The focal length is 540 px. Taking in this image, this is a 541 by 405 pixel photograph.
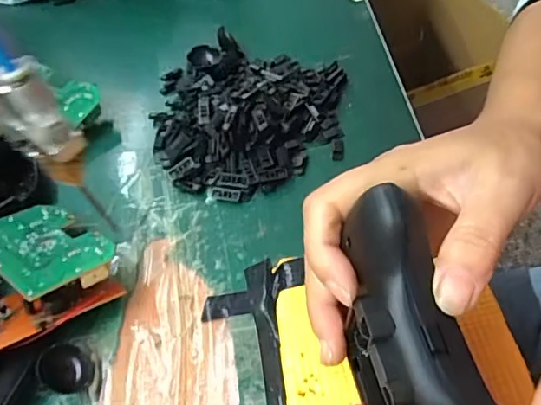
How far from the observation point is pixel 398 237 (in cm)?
18.7

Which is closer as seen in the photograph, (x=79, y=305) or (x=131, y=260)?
(x=79, y=305)

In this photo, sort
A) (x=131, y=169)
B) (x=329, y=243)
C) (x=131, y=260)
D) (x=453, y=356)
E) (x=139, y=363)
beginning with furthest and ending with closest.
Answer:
(x=131, y=169) → (x=131, y=260) → (x=139, y=363) → (x=329, y=243) → (x=453, y=356)

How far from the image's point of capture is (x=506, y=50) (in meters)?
0.30

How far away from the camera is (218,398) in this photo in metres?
0.28

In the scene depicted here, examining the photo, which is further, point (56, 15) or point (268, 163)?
point (56, 15)

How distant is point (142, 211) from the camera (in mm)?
377

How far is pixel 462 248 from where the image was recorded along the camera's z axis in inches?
7.37

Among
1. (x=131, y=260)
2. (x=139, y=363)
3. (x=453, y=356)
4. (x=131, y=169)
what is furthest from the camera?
(x=131, y=169)

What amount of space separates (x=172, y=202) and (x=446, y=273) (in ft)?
0.76

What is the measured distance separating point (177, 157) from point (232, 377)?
17.1cm

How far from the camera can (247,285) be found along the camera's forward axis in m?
0.33

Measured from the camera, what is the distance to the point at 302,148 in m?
0.39

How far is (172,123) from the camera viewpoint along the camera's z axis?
1.399 feet

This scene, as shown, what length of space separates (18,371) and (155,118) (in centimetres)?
21.1

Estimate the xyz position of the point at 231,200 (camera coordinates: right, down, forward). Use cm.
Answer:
(-2.5, -0.1, 37.0)

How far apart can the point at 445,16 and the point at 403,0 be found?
126 mm

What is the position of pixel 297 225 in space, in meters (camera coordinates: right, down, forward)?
(0.018, 0.016, 0.352)

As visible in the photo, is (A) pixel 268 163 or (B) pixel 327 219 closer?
(B) pixel 327 219

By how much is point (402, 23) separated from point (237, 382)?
3.485 feet

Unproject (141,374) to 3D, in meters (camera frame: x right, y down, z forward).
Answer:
(-0.070, 0.096, 0.301)

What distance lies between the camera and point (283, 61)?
45.8 centimetres

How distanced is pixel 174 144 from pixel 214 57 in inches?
3.82
